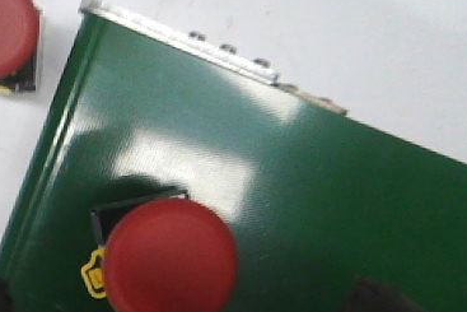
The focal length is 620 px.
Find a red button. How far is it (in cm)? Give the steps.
Location: (171, 254)
Opposite edges: (103, 266), (236, 266)
Apparent size = 236 - 103 = 133 px
Actual size: about 4.0 cm
Distance from the camera = focal length * actual size / apparent size = 620 * 4.0 / 133 = 18.6 cm
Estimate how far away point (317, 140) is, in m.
0.25
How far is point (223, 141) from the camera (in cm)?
24.5
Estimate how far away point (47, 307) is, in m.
0.24
